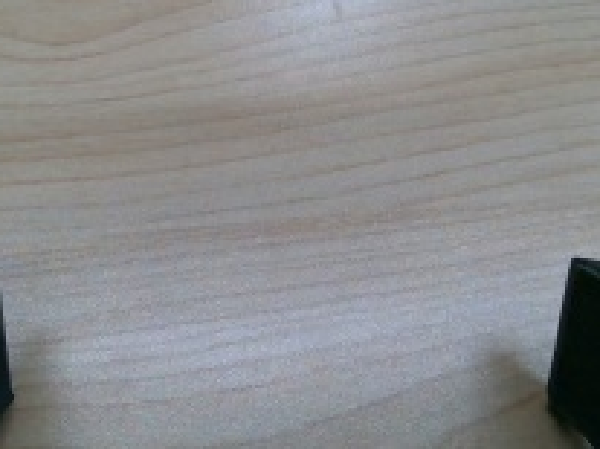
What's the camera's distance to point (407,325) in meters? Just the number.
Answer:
0.108
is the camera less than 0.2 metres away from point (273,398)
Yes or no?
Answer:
yes
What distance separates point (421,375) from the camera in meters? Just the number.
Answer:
0.104
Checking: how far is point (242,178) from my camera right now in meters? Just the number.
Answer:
0.119
